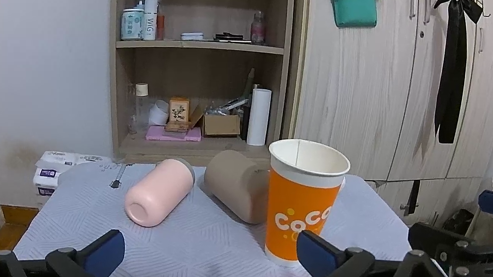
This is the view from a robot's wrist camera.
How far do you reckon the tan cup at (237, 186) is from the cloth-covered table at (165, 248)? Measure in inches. Approx. 4.9 in.
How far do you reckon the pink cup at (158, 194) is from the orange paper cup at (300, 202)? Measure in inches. Approx. 7.1 in.
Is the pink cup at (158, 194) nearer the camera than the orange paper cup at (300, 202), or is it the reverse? The orange paper cup.
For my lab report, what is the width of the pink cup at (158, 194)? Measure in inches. Approx. 2.3 in.
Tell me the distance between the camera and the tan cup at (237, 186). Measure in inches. Approx. 14.9 in.
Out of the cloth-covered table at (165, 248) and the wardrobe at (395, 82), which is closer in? The cloth-covered table.
